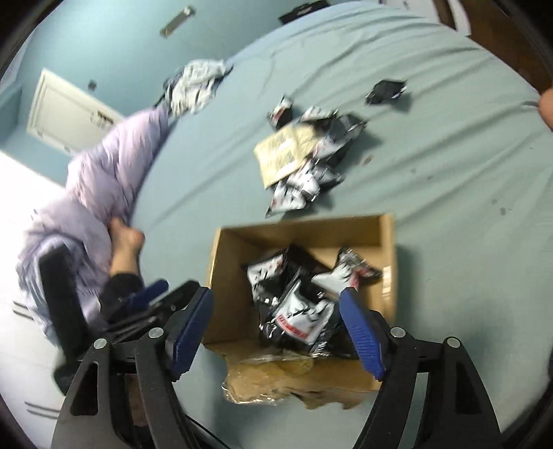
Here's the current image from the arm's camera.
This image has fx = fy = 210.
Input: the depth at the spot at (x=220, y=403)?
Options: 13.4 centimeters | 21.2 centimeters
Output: 21.2 centimeters
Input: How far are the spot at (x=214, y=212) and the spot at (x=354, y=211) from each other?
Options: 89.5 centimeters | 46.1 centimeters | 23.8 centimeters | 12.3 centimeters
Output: 23.8 centimeters
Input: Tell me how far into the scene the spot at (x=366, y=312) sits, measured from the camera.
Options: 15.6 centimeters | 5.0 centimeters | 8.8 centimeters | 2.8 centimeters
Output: 8.8 centimeters
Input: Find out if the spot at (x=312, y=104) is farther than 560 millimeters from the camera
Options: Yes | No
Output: No
